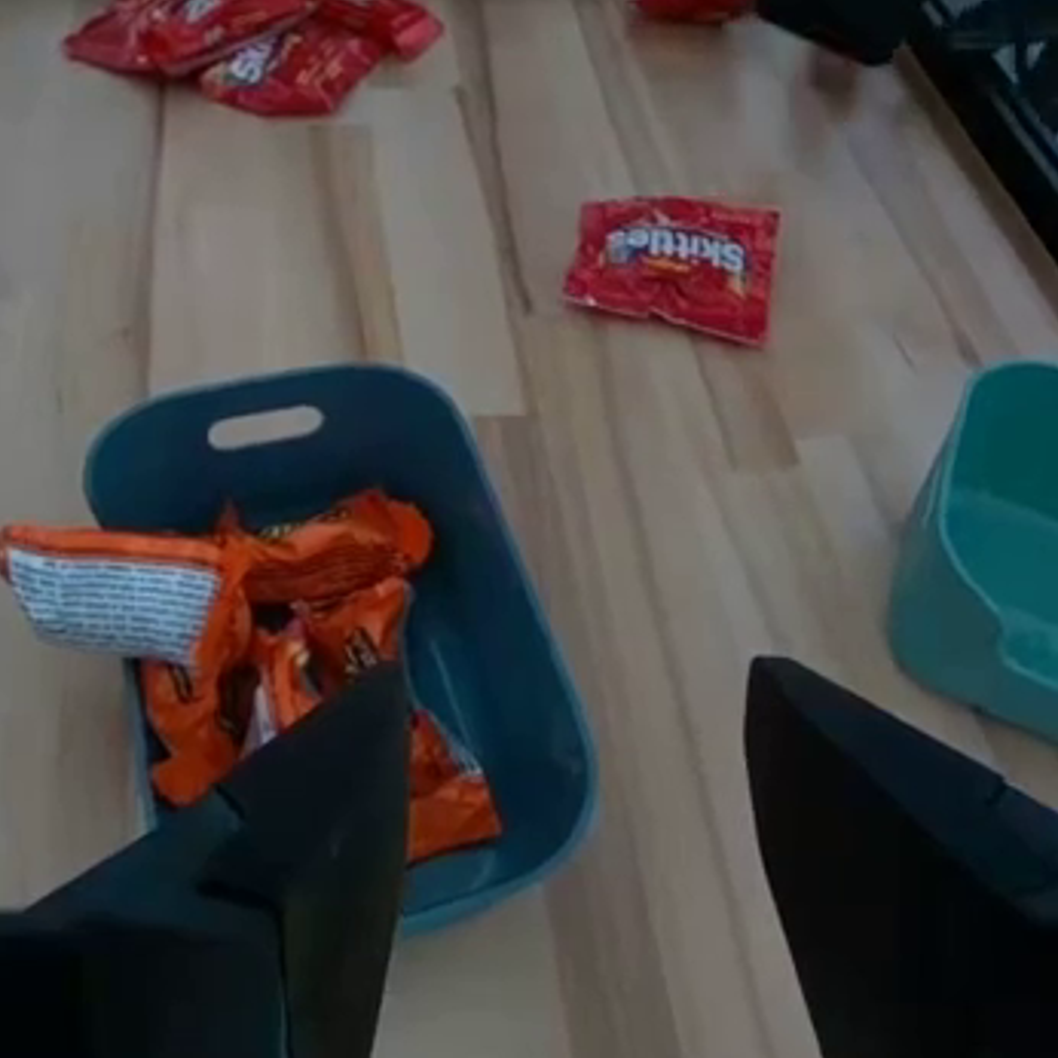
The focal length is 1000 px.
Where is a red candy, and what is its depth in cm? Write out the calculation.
Pixel: (674, 252)
Endpoints: (579, 242), (771, 280)
Apparent span = sqrt((771 - 579)^2 + (280 - 242)^2) = 196 px
Real span: about 7.9 cm
Depth = focal length * real span / apparent span = 1000 * 7.9 / 196 = 40.3 cm
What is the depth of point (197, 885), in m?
0.06
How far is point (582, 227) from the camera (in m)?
0.41
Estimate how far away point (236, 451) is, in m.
0.30
